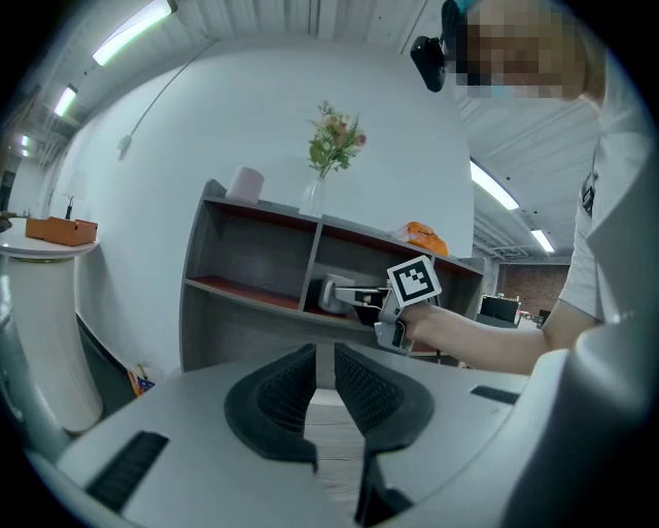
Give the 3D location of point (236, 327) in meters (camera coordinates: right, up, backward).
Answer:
(-0.303, -0.204, -0.440)

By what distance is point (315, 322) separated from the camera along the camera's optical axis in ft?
1.547

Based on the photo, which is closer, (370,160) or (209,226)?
(209,226)

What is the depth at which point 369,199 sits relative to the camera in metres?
0.496

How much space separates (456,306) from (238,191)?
807 millimetres

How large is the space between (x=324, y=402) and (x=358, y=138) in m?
0.781

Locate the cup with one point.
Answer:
(331, 294)

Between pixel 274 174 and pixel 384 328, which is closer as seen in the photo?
pixel 384 328

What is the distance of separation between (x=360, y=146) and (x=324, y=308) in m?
0.431

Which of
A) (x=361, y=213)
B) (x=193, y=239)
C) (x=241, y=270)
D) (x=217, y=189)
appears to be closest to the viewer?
(x=193, y=239)

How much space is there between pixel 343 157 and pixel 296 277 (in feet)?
1.211

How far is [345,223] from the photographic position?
477 mm

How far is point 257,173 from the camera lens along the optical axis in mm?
354

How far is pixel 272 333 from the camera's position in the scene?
456 millimetres

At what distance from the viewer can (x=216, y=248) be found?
16.54 inches

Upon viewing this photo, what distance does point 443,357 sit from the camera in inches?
17.20

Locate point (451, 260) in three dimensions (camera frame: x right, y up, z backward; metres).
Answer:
(0.359, 0.012, -0.392)

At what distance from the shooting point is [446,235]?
53.3 cm
